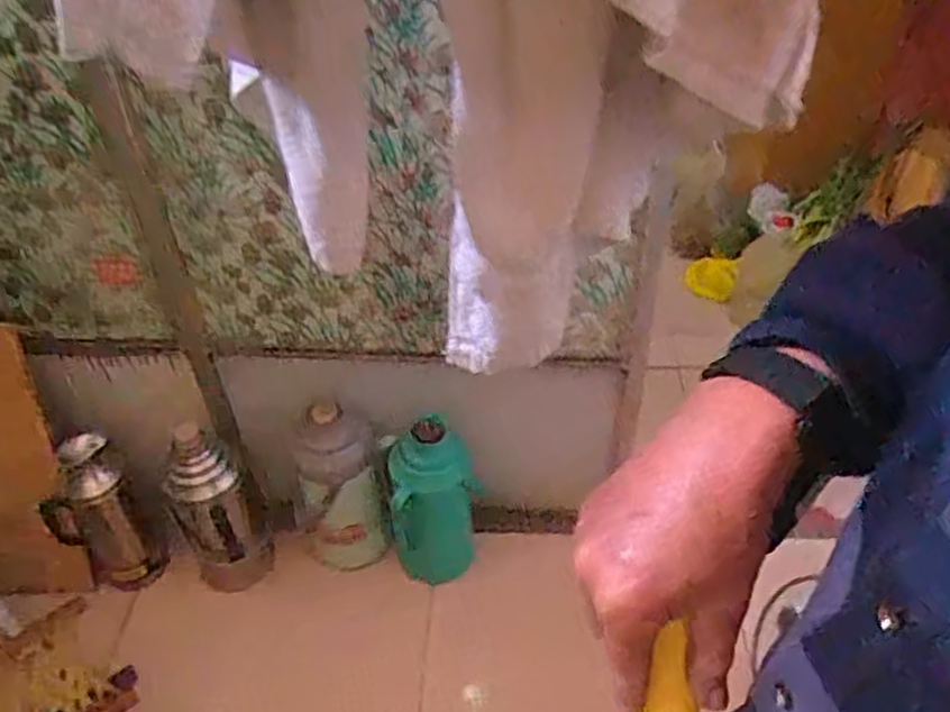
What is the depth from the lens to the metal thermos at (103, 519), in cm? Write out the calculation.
Opposite edges: (60, 441), (139, 589)
Actual span across the line of sight ≈ 30.7 cm
Span in pixels = sqrt((139 - 60)^2 + (589 - 441)^2) = 168 px
Focal length ≈ 780 px
Distance = focal length * actual span / span in pixels = 780 * 30.7 / 168 = 142.5 cm
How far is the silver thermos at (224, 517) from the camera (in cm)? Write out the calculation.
Opposite edges: (175, 428), (252, 585)
Actual span across the line of sight ≈ 32.7 cm
Span in pixels = sqrt((252 - 175)^2 + (585 - 428)^2) = 175 px
Distance = focal length * actual span / span in pixels = 780 * 32.7 / 175 = 145.7 cm
